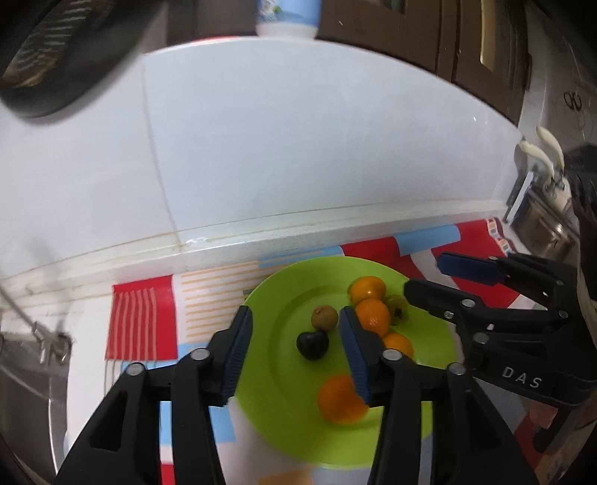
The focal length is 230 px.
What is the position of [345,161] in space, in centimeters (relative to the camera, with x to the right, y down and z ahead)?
(5.2, -9.7, 22.5)

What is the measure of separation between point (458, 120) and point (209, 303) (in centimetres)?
38.9

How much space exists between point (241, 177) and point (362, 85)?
149mm

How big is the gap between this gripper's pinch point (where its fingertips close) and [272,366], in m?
0.08

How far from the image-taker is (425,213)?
0.31m

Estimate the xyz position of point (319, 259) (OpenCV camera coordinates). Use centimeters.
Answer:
(2.6, 0.7, 25.8)

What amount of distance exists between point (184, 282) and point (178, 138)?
0.496 feet

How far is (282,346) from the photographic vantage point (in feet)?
0.64

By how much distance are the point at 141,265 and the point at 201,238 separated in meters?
0.08

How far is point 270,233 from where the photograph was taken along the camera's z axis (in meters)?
0.25

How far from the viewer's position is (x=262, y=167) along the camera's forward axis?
20.5 cm

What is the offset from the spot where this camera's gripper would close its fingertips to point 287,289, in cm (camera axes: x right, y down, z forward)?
(-0.9, 0.2, 10.1)

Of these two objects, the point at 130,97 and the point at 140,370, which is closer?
the point at 140,370

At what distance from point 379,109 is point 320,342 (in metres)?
0.23

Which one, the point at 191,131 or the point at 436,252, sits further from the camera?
the point at 436,252

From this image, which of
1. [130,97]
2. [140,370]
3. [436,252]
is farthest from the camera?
[436,252]

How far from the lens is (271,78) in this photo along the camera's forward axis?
0.15 m

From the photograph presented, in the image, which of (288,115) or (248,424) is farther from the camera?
(288,115)

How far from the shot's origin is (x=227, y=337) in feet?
0.31

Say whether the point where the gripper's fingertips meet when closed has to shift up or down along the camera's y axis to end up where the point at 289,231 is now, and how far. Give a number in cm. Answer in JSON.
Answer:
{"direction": "up", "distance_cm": 6.0}

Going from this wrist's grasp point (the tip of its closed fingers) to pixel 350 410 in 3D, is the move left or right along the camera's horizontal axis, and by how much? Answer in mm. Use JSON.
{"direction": "right", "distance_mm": 40}

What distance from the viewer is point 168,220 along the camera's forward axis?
210 millimetres

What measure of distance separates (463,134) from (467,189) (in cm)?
12.2

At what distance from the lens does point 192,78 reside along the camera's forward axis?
0.418 ft

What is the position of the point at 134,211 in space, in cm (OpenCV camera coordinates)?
(-16.4, -4.2, 18.9)

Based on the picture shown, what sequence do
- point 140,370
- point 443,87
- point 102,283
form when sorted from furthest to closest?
point 102,283, point 443,87, point 140,370

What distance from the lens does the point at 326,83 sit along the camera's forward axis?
161mm
